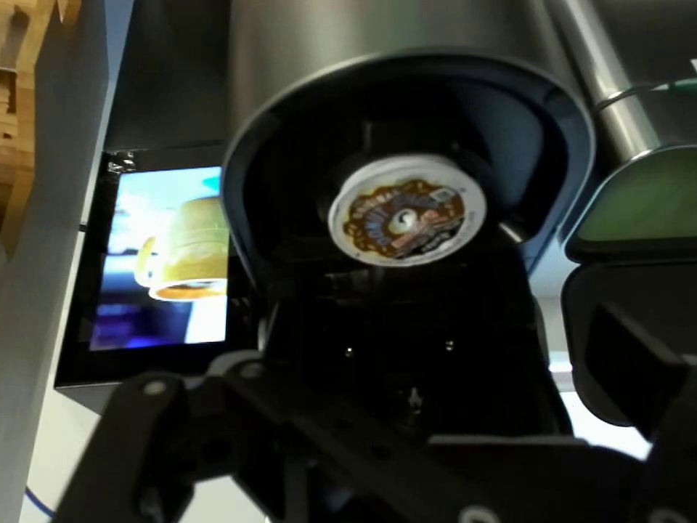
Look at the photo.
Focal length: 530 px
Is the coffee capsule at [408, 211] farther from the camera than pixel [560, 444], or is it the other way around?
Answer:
The coffee capsule at [408, 211]
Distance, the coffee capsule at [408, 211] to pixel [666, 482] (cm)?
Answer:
11 centimeters
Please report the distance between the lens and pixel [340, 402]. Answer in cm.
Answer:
10 centimeters
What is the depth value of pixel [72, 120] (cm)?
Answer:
31 centimeters
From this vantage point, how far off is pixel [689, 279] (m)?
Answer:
0.38 meters
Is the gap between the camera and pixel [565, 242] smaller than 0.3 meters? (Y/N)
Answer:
N
